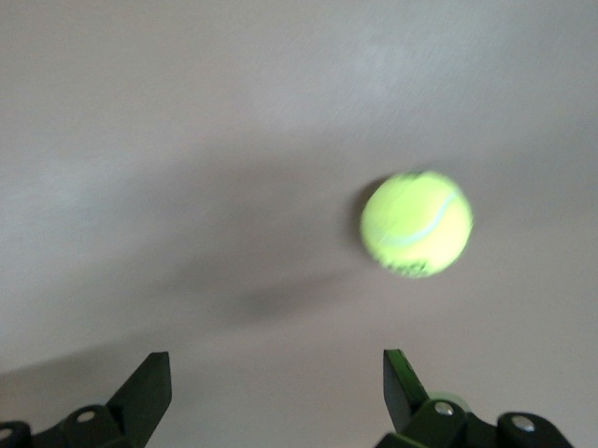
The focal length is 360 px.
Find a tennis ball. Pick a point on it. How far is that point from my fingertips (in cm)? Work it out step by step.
Where the fingertips would meet: pixel (277, 356), depth ~ 16.4 cm
Tennis ball: pixel (416, 218), depth ~ 22.0 cm
Ahead = object depth - fingertip depth = 22.0 - 16.4 = 5.6 cm
Right of the fingertips ~ 8.1 cm
Down from the fingertips ~ -6.4 cm
Distance = sqrt(ahead**2 + right**2 + down**2) = sqrt(5.6**2 + 8.1**2 + (-6.4)**2) = 11.7 cm
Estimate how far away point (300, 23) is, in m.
0.242
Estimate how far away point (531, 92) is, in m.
0.251
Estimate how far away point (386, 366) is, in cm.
14.2
